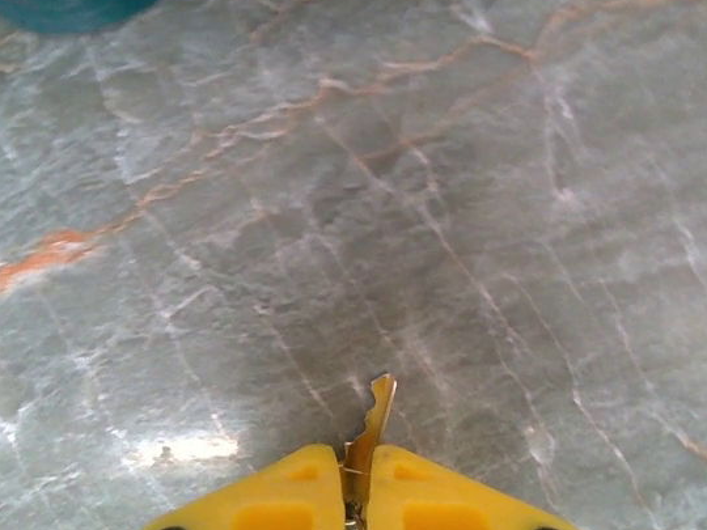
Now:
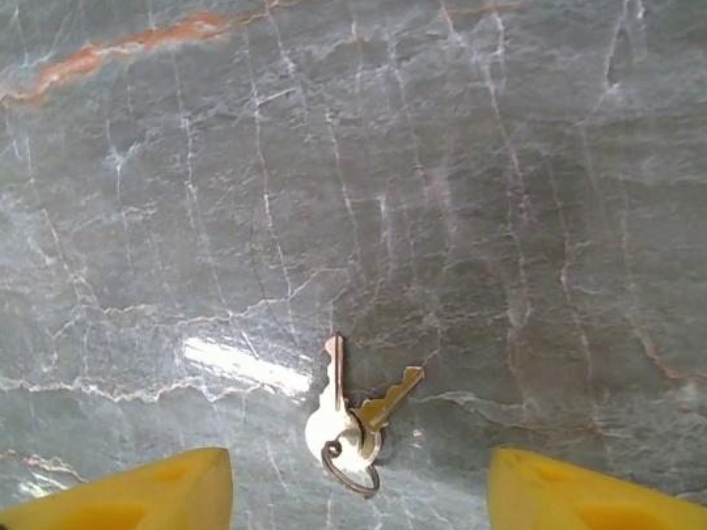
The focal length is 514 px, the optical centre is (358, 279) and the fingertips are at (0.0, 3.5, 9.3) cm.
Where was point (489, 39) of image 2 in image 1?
[416, 177]
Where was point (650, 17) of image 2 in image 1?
[577, 113]
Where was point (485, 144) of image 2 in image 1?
[448, 289]
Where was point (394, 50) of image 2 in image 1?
[312, 215]
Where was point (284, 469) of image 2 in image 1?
out of view
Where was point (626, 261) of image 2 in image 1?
[634, 362]
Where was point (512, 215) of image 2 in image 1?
[502, 352]
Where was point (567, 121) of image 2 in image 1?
[528, 240]
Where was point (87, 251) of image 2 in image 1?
out of view
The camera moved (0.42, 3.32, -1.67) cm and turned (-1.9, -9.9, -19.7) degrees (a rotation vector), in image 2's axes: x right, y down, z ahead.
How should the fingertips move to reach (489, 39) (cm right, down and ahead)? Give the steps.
Same point in image 1: (416, 177)
Lens distortion: small
Corrected for the turn = (416, 177) rotated by (1.9, 9.9, 19.7) degrees = (544, 197)
Disparity in y = 197 - 39 = 158 px
Pixels from centre = 197 - 279 = -82 px
Depth = (focal length * move down - pixels from centre * move ahead) / disparity = (514 * 3.32 - (-82) * (-1.67)) / 158 = (1706.48 - 136.94) / 158 = 1569.54 / 158 = 9.9 cm
Right of the camera = (x - centre x) * depth / focal length = (489 - 358) * 9.9 / 514 = 2.5 cm
Down from the camera = (y - centre y) * depth / focal length = (39 - 279) * 9.9 / 514 = -4.6 cm
Offset = (right, down, depth) - fingertips = (2.5, -4.6, 9.9) - (0.0, 3.5, 9.3) = (2.5, -8.1, 0.6) cm
Between the fingers? no
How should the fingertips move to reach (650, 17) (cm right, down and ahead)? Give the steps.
Same point in image 1: (577, 113)
Lens distortion: small
Corrected for the turn = (577, 113) rotated by (1.9, 9.9, 19.7) degrees = (746, 186)
Disparity in y = 186 - 17 = 169 px
Pixels from centre = 186 - 279 = -93 px
Depth = (focal length * move down - pixels from centre * move ahead) / disparity = (514 * 3.32 - (-93) * (-1.67)) / 169 = (1706.48 - 155.31) / 169 = 1551.17 / 169 = 9.2 cm
Right of the camera = (x - centre x) * depth / focal length = (650 - 358) * 9.2 / 514 = 5.2 cm
Down from the camera = (y - centre y) * depth / focal length = (17 - 279) * 9.2 / 514 = -4.7 cm
Offset = (right, down, depth) - fingertips = (5.2, -4.7, 9.2) - (0.0, 3.5, 9.3) = (5.2, -8.2, -0.1) cm
Between the fingers? no
